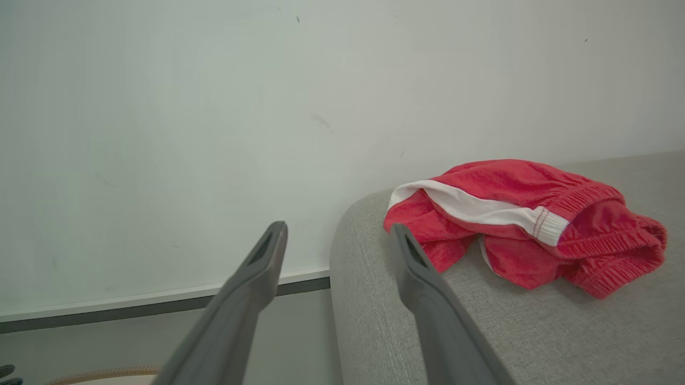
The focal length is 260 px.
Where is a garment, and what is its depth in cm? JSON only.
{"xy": [557, 229], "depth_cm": 17.1}
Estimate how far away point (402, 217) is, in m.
0.28
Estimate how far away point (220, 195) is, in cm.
53.4
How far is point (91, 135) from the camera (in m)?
0.44
